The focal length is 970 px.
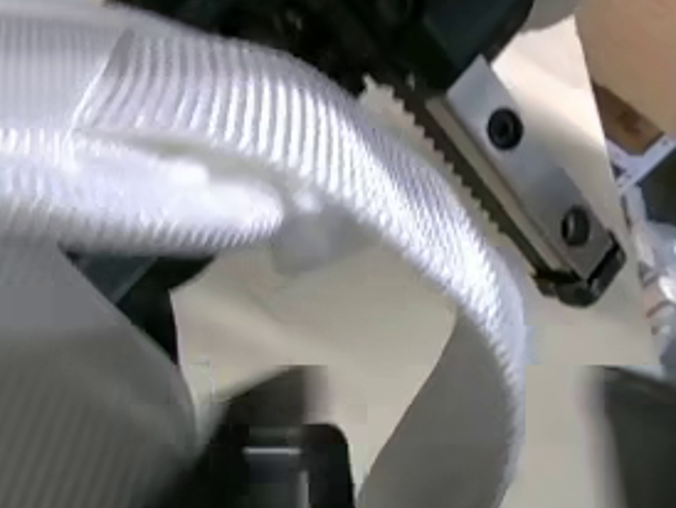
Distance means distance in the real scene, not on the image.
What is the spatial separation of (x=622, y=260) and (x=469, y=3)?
4.9 cm

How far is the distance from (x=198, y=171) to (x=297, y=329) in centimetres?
13.9

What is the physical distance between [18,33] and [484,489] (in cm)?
5.9

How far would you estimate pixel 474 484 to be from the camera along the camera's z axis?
95 millimetres

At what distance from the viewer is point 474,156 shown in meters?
0.13

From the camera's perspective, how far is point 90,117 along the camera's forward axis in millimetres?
68

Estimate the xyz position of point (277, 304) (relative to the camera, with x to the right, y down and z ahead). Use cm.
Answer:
(-1.3, 1.1, 21.0)

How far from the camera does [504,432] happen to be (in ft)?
0.29

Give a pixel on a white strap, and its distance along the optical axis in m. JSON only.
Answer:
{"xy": [70, 104], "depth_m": 0.068}

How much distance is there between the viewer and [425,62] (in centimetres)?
11.8

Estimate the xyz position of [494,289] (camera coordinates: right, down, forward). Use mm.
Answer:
(14, 3, 88)

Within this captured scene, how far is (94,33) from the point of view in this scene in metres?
0.08

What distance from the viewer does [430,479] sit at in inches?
3.95

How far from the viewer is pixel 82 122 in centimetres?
6.7

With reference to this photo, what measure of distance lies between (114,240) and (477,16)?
2.56 inches
